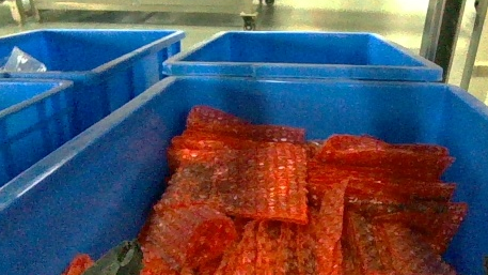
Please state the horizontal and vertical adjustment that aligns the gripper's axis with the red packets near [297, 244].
right 0.4 in, then down 6.8 in
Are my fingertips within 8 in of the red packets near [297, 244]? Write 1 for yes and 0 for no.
0
